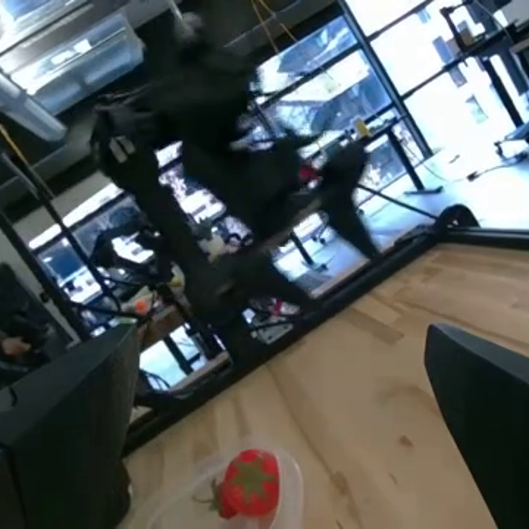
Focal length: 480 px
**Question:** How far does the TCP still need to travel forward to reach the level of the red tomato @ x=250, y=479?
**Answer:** approximately 220 millimetres

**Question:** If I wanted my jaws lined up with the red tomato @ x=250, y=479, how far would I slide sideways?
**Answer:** 11 millimetres left

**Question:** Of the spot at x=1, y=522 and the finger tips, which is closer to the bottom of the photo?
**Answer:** the spot at x=1, y=522

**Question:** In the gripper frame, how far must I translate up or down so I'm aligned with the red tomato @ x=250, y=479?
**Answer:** 261 millimetres down

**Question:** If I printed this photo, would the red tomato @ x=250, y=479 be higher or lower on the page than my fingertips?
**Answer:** lower

